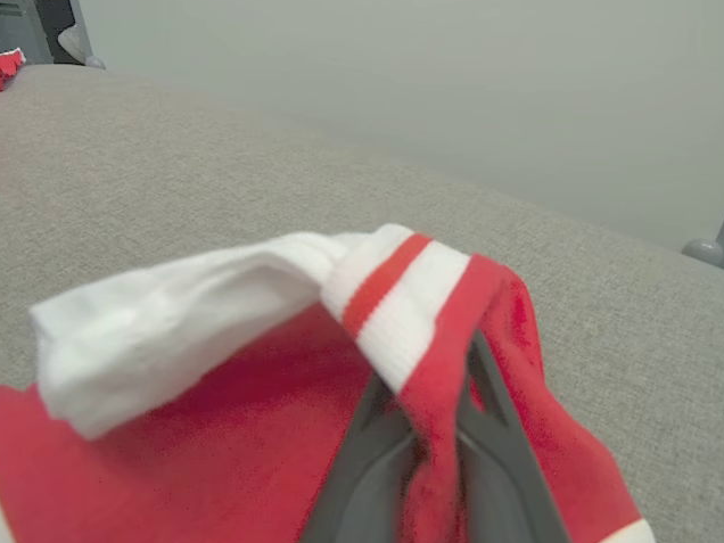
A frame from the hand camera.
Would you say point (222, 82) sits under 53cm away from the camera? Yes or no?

no

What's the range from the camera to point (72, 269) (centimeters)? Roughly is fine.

25cm

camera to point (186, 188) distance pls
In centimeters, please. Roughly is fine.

32cm

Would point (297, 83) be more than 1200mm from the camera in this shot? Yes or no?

no

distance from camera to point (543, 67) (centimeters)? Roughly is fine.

54cm

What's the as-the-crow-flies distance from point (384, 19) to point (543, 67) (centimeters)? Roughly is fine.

19cm

